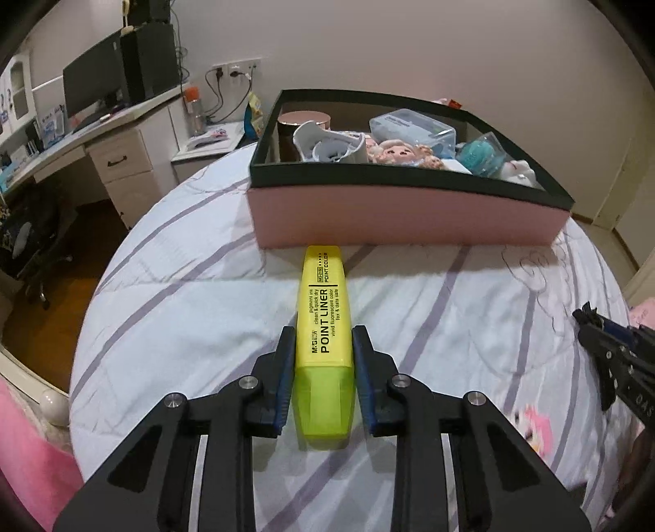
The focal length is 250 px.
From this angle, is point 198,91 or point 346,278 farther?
point 198,91

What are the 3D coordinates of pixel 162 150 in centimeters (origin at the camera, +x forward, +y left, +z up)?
(79.7, 65.0, 48.6)

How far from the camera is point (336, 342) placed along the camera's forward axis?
0.109m

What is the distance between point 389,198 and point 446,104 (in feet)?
4.156

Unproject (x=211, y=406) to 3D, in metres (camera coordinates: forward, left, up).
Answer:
(0.070, 0.037, -0.046)

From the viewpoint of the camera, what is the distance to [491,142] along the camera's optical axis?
19.9 centimetres

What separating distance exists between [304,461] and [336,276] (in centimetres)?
9.4

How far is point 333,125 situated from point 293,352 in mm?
299

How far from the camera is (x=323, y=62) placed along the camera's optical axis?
904 mm

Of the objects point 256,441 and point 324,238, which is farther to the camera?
point 324,238

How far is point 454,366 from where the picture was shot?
4.37 inches

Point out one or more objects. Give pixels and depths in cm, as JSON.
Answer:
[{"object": "yellow plastic highlighter", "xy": [324, 311], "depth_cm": 12.0}, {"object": "striped quilt", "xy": [184, 319], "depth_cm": 12.3}]

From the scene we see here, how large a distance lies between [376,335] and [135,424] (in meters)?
0.134

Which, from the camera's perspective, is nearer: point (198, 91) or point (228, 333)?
point (228, 333)

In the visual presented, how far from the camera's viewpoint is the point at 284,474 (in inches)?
3.07

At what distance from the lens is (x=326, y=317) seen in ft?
0.387

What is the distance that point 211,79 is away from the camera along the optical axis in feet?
2.956

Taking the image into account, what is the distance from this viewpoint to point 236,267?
149 millimetres
